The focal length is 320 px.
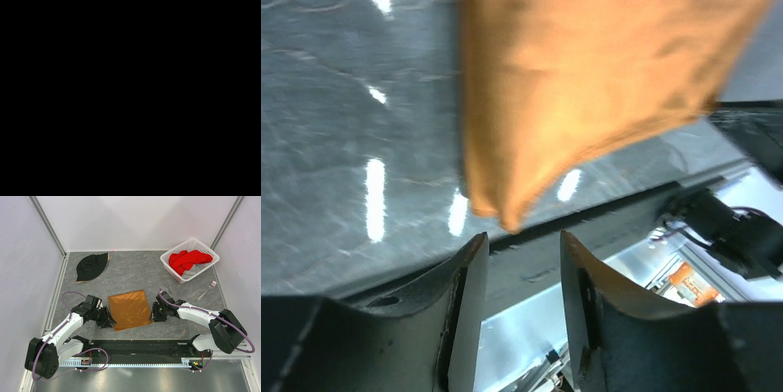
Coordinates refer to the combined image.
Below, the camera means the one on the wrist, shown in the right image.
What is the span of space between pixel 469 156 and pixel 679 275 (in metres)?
1.166

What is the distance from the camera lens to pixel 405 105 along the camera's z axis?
12.4 centimetres

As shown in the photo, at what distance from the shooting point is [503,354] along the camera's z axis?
1.626ft

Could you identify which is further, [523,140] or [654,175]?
[654,175]

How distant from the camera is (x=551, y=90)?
160 mm

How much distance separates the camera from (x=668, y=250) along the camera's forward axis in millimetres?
760

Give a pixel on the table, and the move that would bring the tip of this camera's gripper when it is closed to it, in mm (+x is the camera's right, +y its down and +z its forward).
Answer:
(351,147), offset (-66, -38, -27)

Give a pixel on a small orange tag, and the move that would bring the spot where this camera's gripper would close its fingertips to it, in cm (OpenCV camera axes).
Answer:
(691,281), offset (57.4, 27.6, 95.3)

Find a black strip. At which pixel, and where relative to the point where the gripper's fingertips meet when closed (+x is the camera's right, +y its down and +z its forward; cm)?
(644, 208), offset (15.2, -0.4, 25.8)

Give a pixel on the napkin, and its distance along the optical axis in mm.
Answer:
(587,91), 179 mm

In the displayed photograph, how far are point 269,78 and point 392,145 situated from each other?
0.046 metres

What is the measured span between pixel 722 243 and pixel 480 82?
461 millimetres

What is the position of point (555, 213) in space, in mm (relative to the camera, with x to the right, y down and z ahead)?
(25, 14, 270)

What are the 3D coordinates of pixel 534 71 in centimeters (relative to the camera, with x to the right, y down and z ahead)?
(0.4, -5.7, 14.5)

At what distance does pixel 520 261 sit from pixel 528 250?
0.014 m

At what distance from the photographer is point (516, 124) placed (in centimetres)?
15.8

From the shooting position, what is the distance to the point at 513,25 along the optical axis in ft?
0.402

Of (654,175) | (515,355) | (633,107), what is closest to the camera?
(633,107)

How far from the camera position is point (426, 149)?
144 mm

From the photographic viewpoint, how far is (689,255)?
851 mm

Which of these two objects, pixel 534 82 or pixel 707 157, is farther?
pixel 707 157
